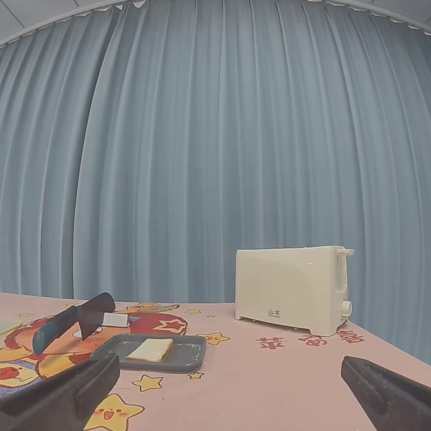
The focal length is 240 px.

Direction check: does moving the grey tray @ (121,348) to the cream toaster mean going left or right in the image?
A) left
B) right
B)
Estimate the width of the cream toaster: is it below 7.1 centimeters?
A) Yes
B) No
B)
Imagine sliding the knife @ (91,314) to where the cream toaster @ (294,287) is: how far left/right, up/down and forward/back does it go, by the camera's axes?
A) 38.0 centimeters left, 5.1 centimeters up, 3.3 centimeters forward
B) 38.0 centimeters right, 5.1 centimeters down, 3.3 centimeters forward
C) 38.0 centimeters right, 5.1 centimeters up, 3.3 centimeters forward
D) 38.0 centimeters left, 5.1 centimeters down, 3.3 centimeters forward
C)
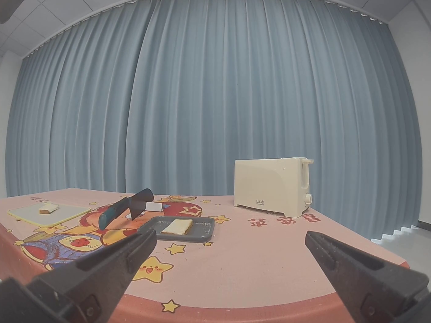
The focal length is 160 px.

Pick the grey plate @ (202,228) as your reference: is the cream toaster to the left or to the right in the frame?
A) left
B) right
B)
